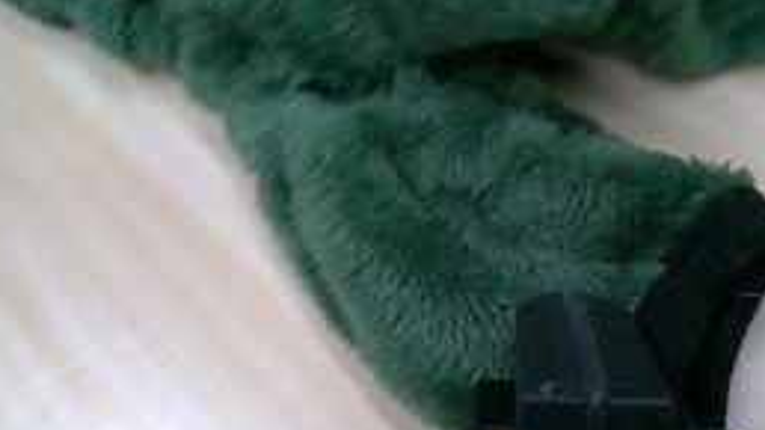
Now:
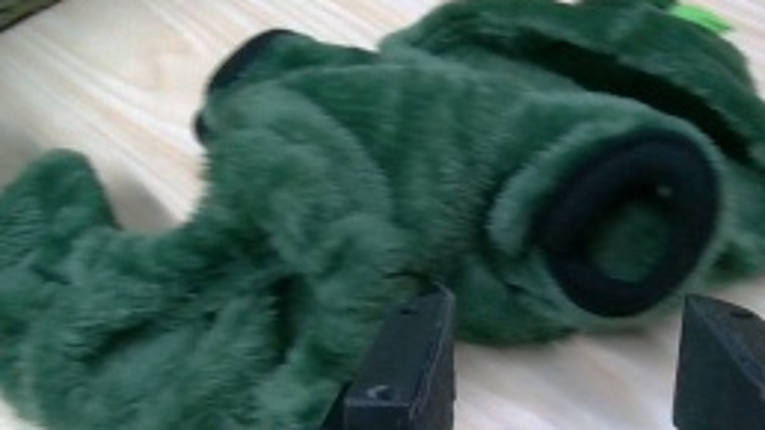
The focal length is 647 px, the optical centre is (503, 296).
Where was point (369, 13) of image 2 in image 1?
out of view
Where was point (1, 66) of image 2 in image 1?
out of view
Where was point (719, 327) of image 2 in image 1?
on the gripper
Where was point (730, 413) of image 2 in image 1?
on the gripper
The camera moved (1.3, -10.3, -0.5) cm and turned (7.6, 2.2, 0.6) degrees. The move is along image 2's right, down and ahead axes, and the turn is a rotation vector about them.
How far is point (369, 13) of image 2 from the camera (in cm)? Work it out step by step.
Match in image 1: out of view, so can't triangulate
Depth by eye ≈ 27.3 cm
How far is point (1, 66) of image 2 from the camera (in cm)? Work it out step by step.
Match in image 1: out of view, so can't triangulate
Depth by eye ≈ 27.1 cm
